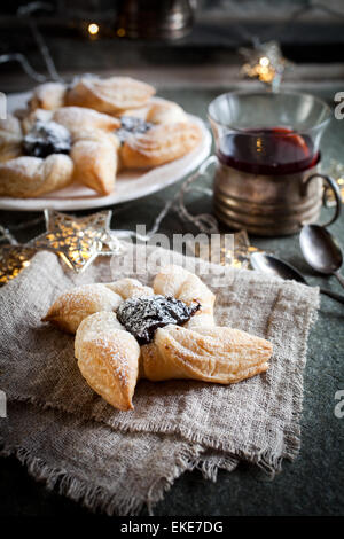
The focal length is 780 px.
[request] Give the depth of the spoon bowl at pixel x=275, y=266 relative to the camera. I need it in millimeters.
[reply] 462 mm
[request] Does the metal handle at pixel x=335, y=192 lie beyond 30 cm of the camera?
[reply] yes
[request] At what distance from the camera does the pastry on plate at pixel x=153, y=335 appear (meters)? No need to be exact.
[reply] 0.38 m
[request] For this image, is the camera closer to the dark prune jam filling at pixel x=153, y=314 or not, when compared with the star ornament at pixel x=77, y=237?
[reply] yes
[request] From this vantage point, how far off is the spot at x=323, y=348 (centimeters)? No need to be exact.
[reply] 41 cm
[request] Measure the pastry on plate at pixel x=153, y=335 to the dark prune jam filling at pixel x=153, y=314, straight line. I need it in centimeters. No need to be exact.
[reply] 1 cm
